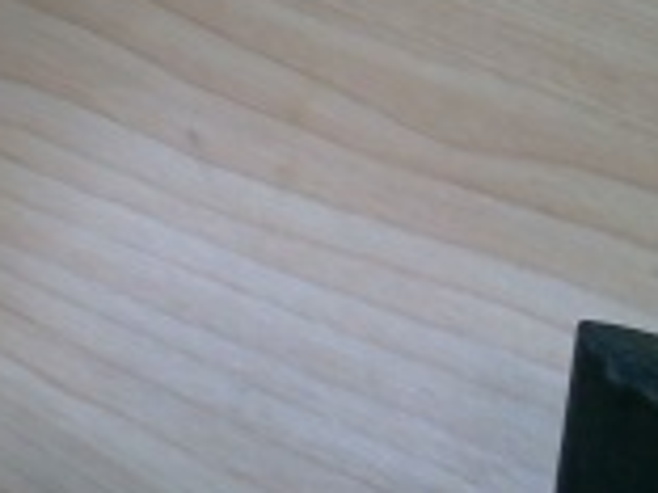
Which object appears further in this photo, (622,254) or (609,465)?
(622,254)

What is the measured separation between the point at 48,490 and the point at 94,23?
3.46 inches

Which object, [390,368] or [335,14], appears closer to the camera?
[390,368]

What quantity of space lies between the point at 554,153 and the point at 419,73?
26mm

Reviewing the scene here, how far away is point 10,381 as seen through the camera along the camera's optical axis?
4.72 inches

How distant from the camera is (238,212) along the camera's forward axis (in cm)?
14.1

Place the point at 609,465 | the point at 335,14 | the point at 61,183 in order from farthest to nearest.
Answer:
the point at 335,14 → the point at 61,183 → the point at 609,465

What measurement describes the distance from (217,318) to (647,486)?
6.5cm

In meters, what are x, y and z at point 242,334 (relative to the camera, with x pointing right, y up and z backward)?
(-0.012, -0.013, -0.128)

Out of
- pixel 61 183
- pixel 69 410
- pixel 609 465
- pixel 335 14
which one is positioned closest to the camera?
pixel 609 465

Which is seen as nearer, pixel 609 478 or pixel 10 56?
pixel 609 478

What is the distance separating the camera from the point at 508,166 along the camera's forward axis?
15.2cm

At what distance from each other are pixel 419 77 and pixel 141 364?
7.1 centimetres

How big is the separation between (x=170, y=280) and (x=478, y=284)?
0.146 ft

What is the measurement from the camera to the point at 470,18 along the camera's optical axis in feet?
0.564

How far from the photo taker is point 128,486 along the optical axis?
0.113 metres

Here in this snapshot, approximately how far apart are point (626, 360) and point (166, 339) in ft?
0.207

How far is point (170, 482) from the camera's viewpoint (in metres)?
0.115

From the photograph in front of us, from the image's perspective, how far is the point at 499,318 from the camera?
135 millimetres

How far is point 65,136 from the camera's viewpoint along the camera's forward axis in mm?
146

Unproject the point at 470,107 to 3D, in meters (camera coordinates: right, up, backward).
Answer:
(0.022, 0.023, -0.159)

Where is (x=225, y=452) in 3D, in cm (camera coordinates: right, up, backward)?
(-1.4, -2.7, -11.8)

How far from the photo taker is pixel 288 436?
12.0 centimetres
